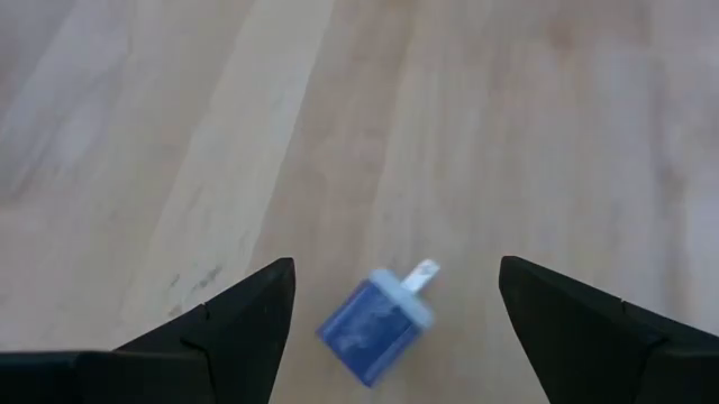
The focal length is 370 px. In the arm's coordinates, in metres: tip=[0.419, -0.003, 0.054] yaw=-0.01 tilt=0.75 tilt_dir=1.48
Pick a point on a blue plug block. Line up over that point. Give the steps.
Blue plug block: at (373, 318)
Spot straight below the gripper: (386, 283)
Error right in the image ≈ -0.004 m
Error up in the image ≈ -0.012 m
Image right, in the arm's axes = (cos(yaw), sin(yaw)) = (cos(-0.01), sin(-0.01)) = (1.000, -0.010)
Image up, in the arm's axes = (-sin(yaw), cos(yaw)) = (0.010, 1.000)
Move = error right · image right + error up · image up = -0.004 · (1.000, -0.010) + (-0.012) · (0.010, 1.000) = (-0.004, -0.012) m
New position = tip + move = (0.419, -0.003) + (-0.004, -0.012) = (0.415, -0.015) m
Length of the move = √((-0.004)² + (-0.012)²) = 0.013 m
Lined up before the move (within 0.02 m)? 0.013 < 0.02, so yes
